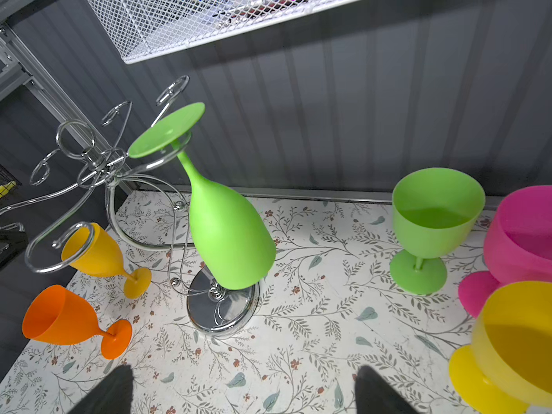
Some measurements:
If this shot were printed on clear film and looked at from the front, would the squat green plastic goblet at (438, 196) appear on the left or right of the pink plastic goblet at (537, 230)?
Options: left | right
left
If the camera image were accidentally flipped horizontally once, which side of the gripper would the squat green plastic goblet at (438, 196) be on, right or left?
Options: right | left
left
